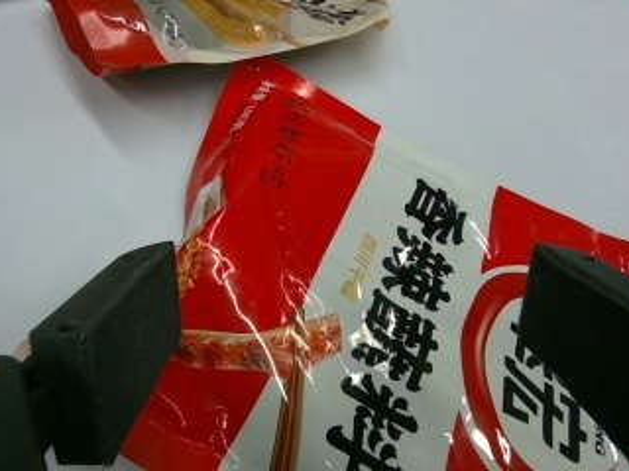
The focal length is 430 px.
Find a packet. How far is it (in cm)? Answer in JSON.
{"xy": [128, 34], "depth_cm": 15.1}
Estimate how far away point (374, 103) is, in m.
0.203
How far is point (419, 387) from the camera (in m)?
0.129
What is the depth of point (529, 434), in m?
0.128
